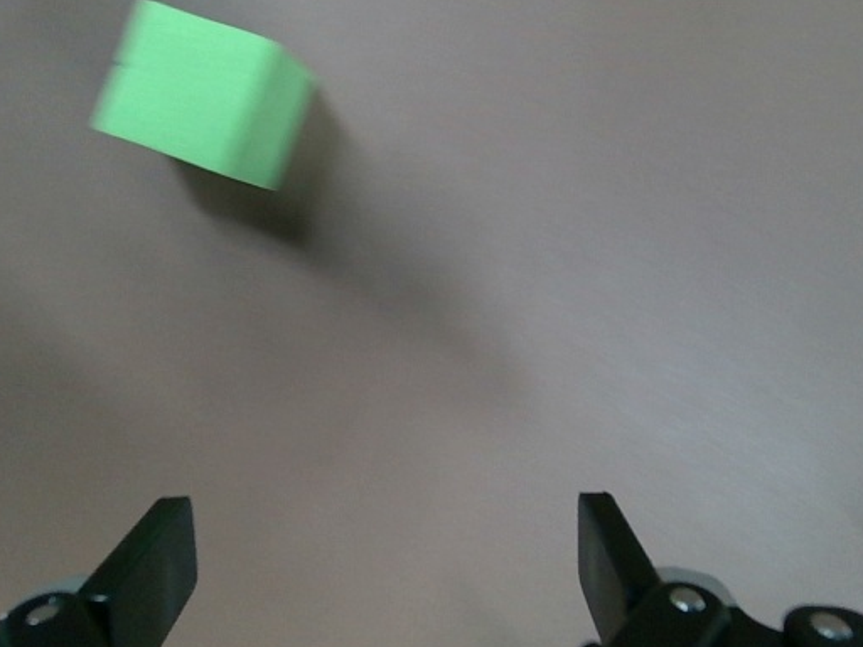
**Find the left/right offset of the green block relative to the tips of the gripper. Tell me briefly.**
Maybe 8.2 centimeters to the left.

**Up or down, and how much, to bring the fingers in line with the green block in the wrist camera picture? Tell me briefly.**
11.9 centimeters up in the wrist view.

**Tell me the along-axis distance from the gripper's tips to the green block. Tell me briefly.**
The green block: 12.1 centimeters.

